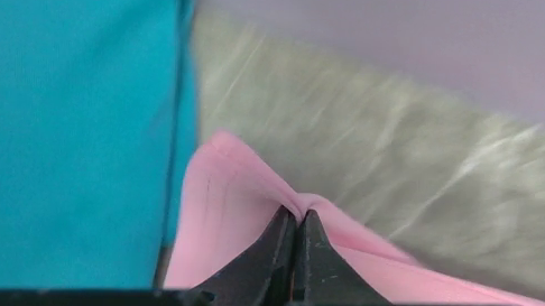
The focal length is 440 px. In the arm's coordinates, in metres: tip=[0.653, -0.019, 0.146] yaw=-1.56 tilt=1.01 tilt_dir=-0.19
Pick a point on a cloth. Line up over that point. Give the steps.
Cloth: at (79, 137)
Spot straight below the gripper: (249, 214)
Error right in the picture ~ -0.090 m
Error up in the picture ~ 0.037 m
Picture right, in the arm's axes = (cos(yaw), sin(yaw)) = (cos(-1.56), sin(-1.56)) = (0.011, -1.000)
Picture up, in the arm's axes = (-sin(yaw), cos(yaw)) = (1.000, 0.011)
Move = error right * picture right + error up * picture up = -0.090 * (0.011, -1.000) + 0.037 * (1.000, 0.011) = (0.036, 0.090) m
Target = tip + move = (0.653, -0.019) + (0.036, 0.090) = (0.689, 0.071) m
Length of the move = sqrt(0.036**2 + 0.090**2) = 0.097 m
Lined up to begin with (within 0.02 m)? 0.097 >= 0.02, so no
